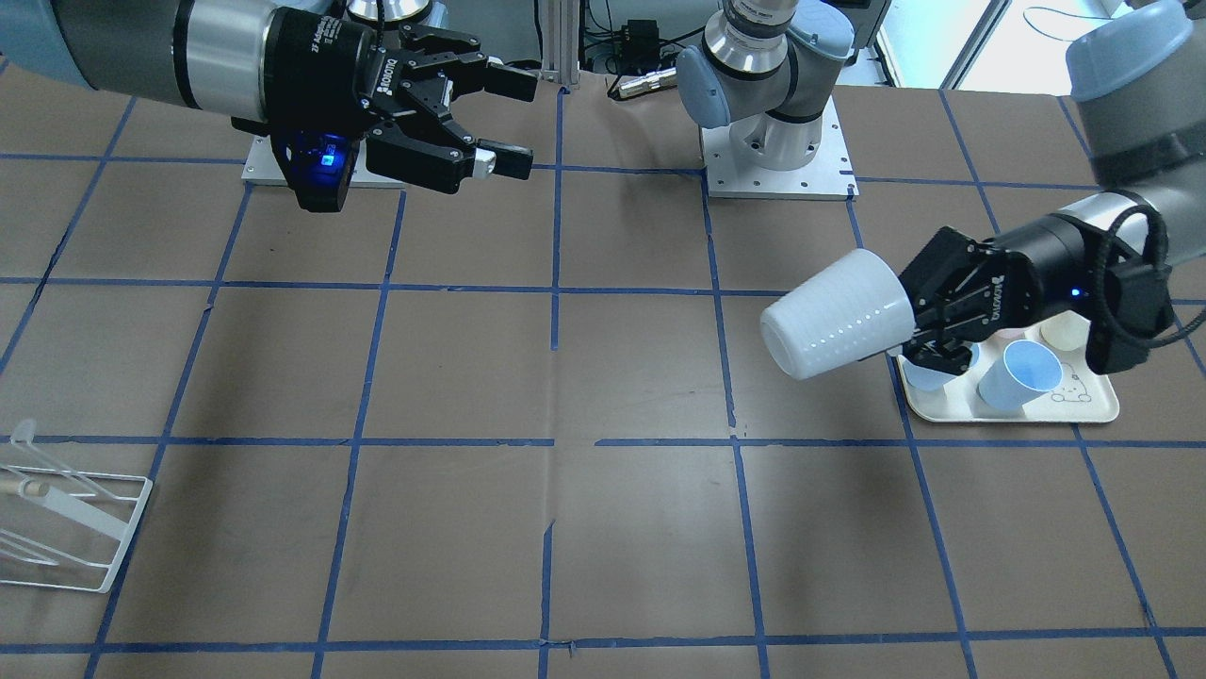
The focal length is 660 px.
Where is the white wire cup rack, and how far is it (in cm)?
(60, 527), 76.9 cm
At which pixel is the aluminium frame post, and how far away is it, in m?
(561, 63), 1.160 m
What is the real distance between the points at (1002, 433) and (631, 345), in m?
0.516
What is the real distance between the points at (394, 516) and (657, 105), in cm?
81.0
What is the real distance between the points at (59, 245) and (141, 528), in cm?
47.9
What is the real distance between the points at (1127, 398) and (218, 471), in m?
1.221
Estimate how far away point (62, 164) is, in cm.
104.2
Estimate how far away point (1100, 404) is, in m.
0.910
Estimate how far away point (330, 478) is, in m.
0.812
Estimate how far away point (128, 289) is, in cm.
93.6
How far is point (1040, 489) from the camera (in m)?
0.855
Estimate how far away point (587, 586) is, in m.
0.765
